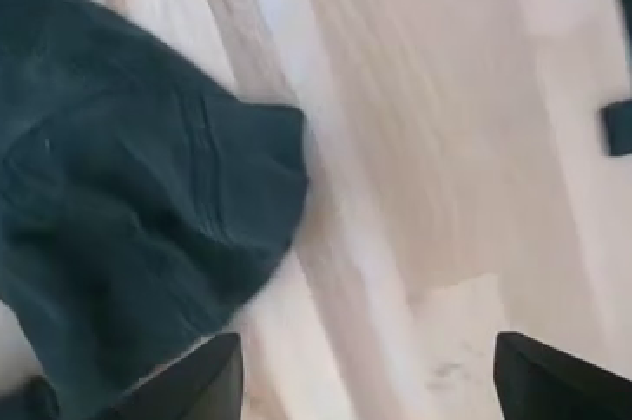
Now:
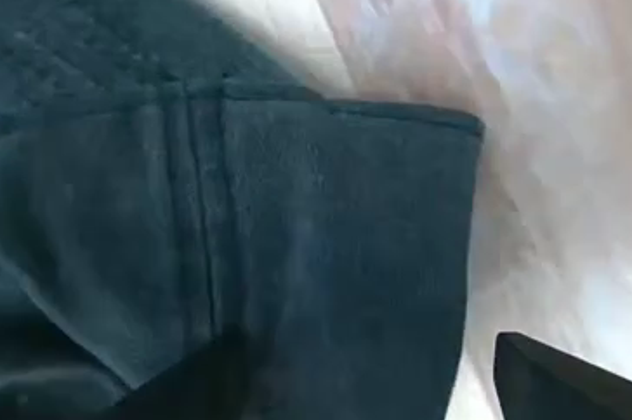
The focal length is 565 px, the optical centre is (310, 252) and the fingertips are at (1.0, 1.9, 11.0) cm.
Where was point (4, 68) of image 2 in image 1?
[106, 73]
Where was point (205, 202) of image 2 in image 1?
[203, 142]
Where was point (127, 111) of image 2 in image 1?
[162, 95]
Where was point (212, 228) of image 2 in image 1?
[206, 153]
